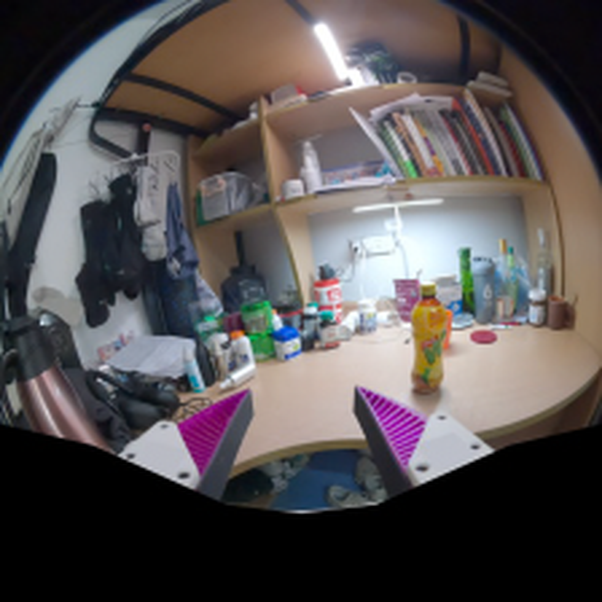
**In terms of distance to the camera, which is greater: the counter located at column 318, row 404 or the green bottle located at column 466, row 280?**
green bottle

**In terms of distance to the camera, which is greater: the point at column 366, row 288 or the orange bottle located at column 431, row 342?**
point at column 366, row 288

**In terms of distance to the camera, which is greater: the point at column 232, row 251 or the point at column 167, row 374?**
point at column 232, row 251

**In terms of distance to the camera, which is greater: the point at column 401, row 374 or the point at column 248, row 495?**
point at column 248, row 495

